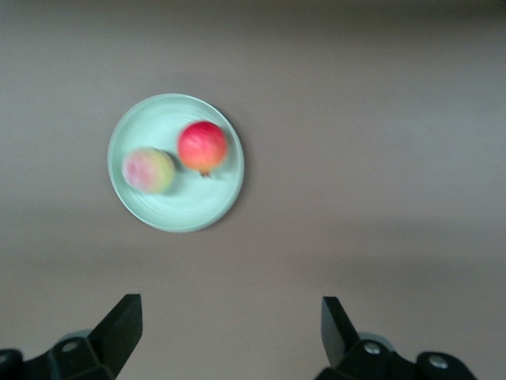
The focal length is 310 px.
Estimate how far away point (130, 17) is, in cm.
51.4
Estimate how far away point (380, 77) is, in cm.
49.4
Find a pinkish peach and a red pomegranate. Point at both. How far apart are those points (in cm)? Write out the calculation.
Pinkish peach: at (148, 171), depth ≈ 48.1 cm
Red pomegranate: at (202, 146), depth ≈ 45.5 cm
Difference in the image plane ≈ 9.6 cm
Depth difference = 48.1 - 45.5 = 2.6 cm
Distance = sqrt(difference in the image plane^2 + depth difference^2) = sqrt(9.6^2 + 2.6^2) = 9.9 cm
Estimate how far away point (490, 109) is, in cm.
48.6
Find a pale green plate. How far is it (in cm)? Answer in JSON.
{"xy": [186, 202], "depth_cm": 53.4}
